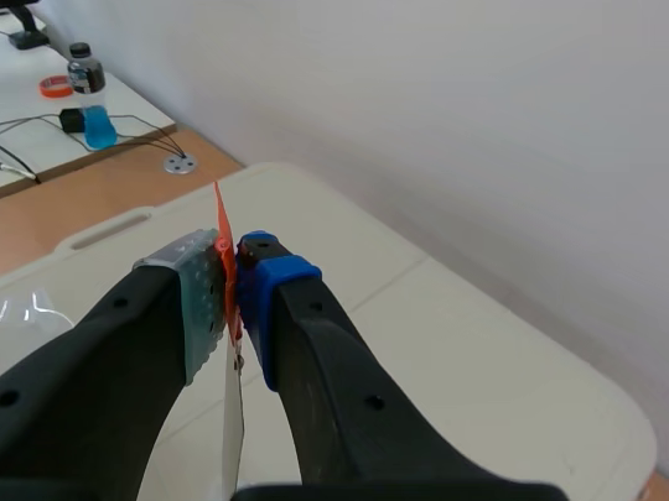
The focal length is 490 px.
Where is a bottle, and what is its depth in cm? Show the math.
Pixel: (87, 73)
Edge pixels: (78, 43), (105, 146)
Size in pixels = √((105 − 78)² + (146 − 43)²) = 106 px
Physical size ≈ 22.0 cm
Depth = focal length × physical size / size in pixels = 490 × 22.0 / 106 = 101.7 cm
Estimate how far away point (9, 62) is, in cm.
136.9
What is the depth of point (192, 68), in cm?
104.8
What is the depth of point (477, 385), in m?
0.455
